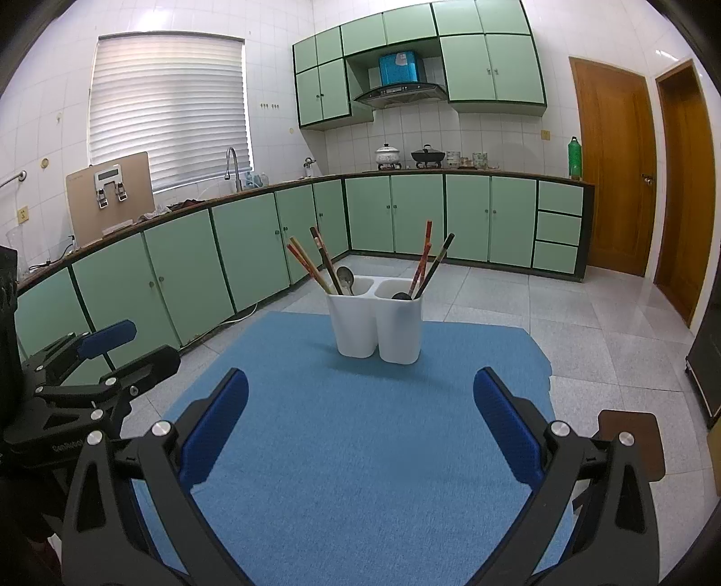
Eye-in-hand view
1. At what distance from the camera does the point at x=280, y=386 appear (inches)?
approximately 16.1 in
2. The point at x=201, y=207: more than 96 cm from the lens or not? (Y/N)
Y
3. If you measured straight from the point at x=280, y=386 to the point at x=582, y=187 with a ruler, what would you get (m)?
approximately 2.160 m
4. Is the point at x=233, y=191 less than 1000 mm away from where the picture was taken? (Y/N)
N
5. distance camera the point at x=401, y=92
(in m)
approximately 1.834 m
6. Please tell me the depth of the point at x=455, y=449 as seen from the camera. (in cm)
approximately 27.8 cm
